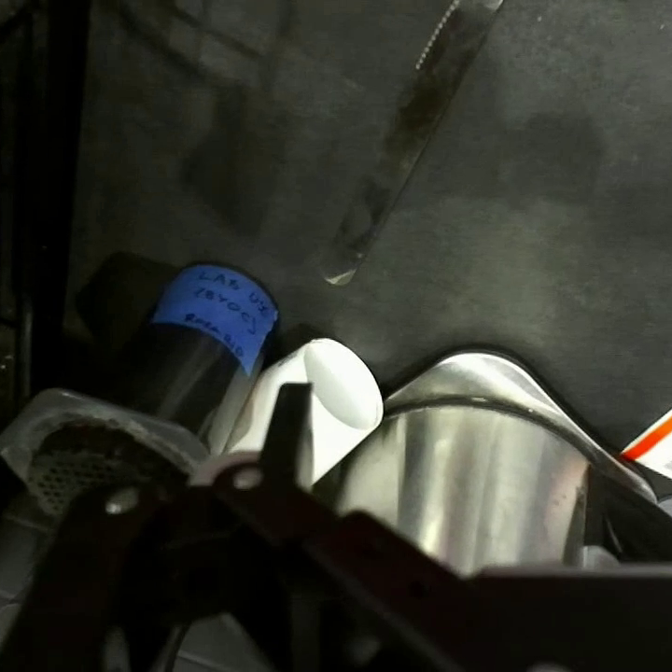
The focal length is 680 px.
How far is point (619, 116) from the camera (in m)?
0.263
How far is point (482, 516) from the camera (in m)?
0.313
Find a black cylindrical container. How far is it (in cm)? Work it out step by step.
Location: (191, 357)
Edge pixels: (148, 321), (255, 377)
Size in the image = √((255 − 148)² + (377 − 321)²) = 121 px
Physical size ≈ 5.5 cm
Depth = focal length × physical size ÷ size in the image = 680 × 5.5 ÷ 121 = 30.9 cm
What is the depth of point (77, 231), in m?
0.351
